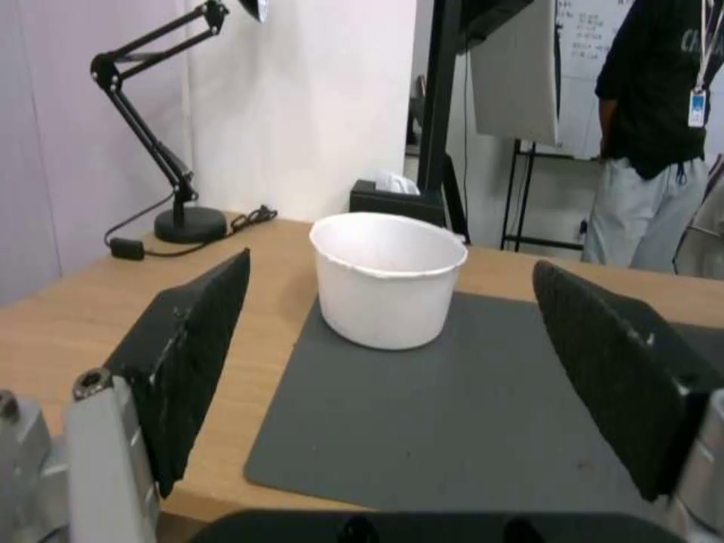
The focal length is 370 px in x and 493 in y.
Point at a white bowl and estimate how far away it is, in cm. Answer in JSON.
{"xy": [370, 295], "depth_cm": 45.0}
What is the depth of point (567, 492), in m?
0.330
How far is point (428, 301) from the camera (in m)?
0.464
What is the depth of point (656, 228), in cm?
173.7
